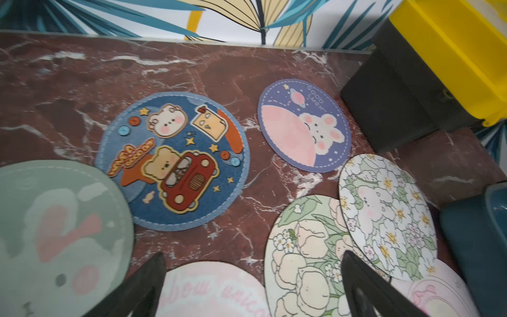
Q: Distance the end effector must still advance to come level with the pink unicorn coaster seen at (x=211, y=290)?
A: 43 mm
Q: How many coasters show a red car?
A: Just one
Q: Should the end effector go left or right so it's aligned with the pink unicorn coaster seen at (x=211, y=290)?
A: left
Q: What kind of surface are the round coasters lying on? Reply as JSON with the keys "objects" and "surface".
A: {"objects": "round coasters", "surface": "dark reddish-brown marbled surface"}
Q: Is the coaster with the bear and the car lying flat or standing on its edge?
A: It is lying flat with its picture facing up.
